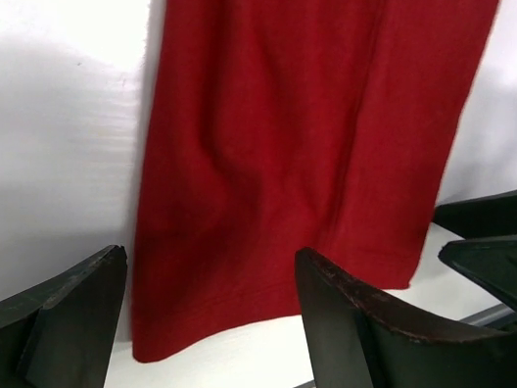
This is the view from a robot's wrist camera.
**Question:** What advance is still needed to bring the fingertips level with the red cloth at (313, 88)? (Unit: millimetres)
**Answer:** 72mm.

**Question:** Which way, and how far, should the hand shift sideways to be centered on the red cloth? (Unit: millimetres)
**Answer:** Right: 46mm.

